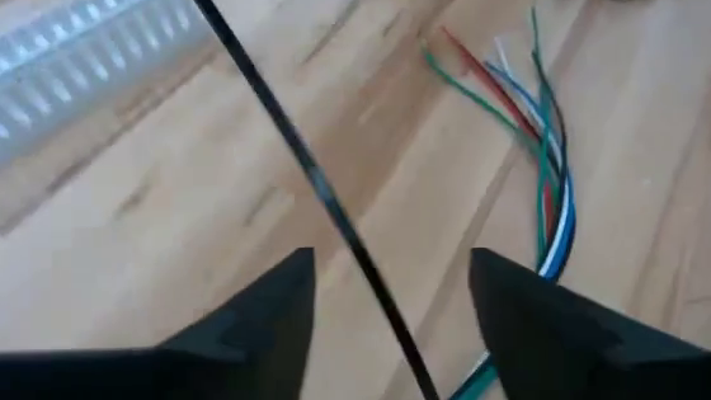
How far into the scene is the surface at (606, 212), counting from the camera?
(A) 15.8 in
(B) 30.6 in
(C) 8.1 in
C
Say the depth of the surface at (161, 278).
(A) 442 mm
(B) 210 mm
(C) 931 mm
B
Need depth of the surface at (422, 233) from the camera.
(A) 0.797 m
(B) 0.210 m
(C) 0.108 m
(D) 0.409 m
B
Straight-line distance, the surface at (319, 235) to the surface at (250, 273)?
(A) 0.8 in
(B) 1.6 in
B
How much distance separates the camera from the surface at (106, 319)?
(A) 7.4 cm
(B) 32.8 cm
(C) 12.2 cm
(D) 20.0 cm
D
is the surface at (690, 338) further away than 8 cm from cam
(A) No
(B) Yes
B
